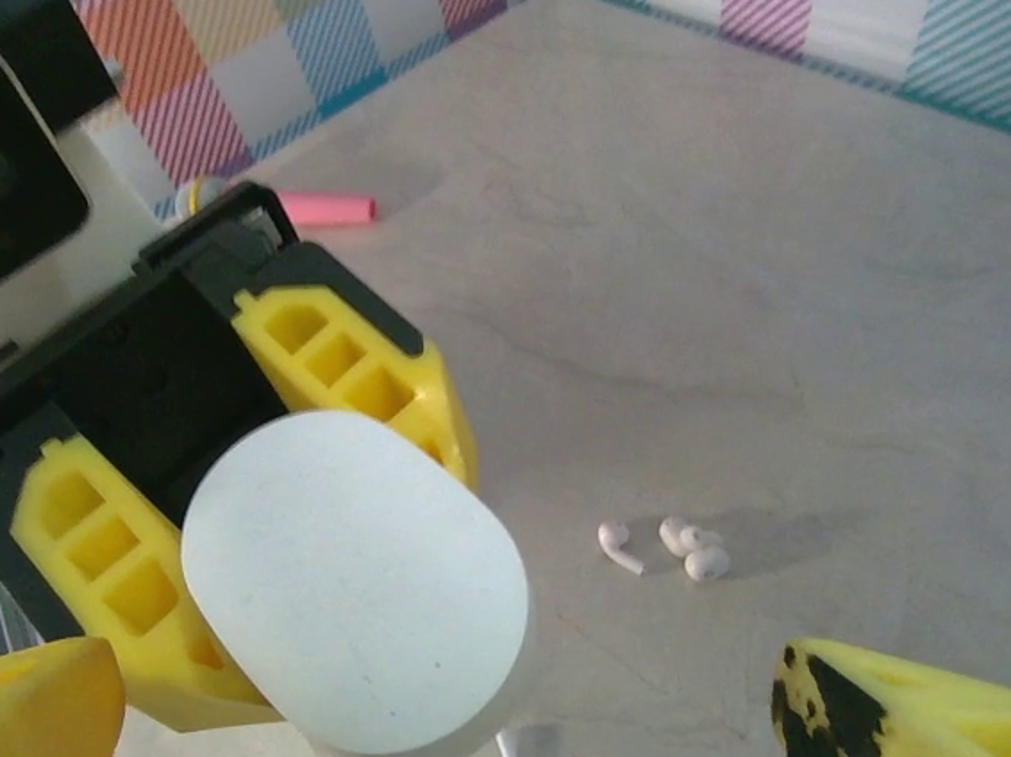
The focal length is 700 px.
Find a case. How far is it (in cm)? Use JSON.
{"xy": [358, 591], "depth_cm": 9.3}
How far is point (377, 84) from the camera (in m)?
0.778
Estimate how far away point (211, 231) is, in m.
0.154
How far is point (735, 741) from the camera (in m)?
0.306
